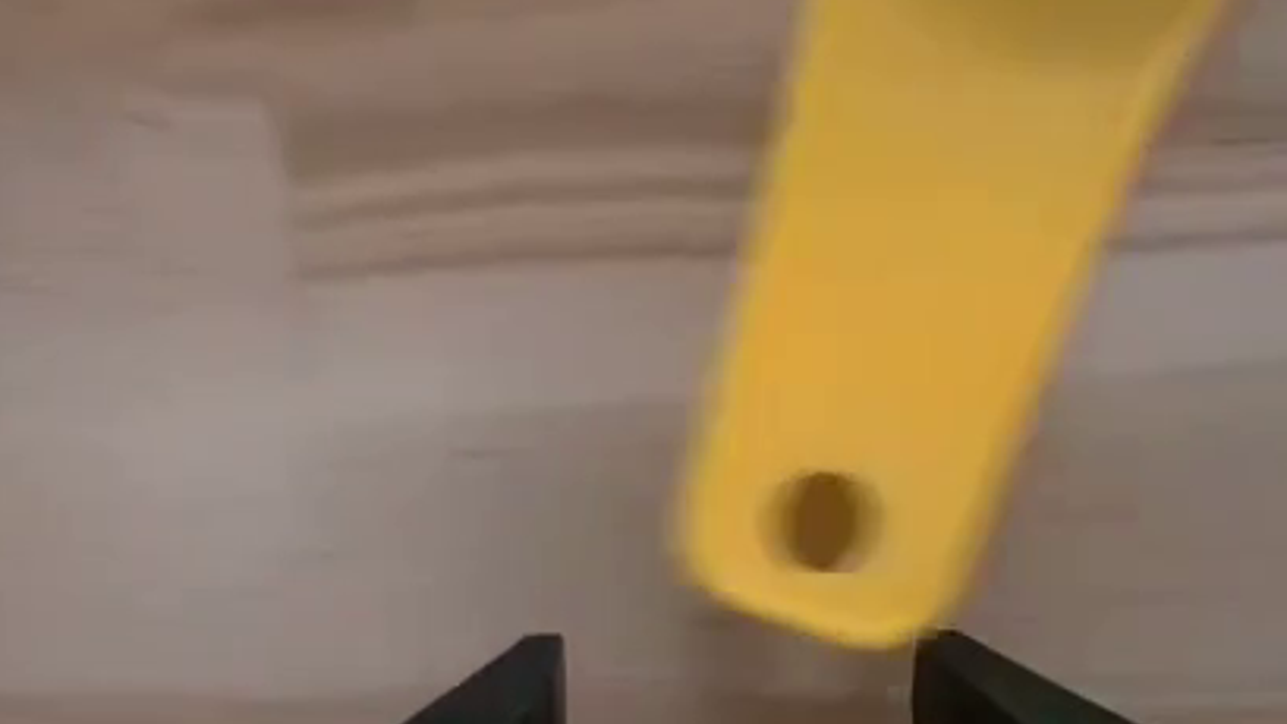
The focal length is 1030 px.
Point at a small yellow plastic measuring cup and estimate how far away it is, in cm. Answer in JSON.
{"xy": [995, 42], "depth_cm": 10.3}
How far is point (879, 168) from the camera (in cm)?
10.6
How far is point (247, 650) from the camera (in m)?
0.134
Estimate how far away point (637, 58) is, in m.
0.112
